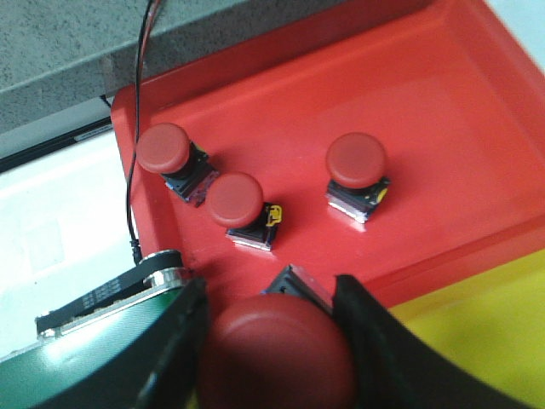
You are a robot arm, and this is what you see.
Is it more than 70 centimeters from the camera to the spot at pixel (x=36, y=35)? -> no
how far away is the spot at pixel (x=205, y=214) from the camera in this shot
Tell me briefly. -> Looks like 34.8 centimeters.
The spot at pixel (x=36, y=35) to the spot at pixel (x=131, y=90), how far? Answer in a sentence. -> My estimate is 7.8 centimeters.
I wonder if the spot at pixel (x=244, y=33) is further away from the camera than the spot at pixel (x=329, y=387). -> yes
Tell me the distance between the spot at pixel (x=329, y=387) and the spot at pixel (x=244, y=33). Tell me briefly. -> Roughly 29.7 centimeters in a straight line.
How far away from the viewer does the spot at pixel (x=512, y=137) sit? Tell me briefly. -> Approximately 32.7 centimeters.
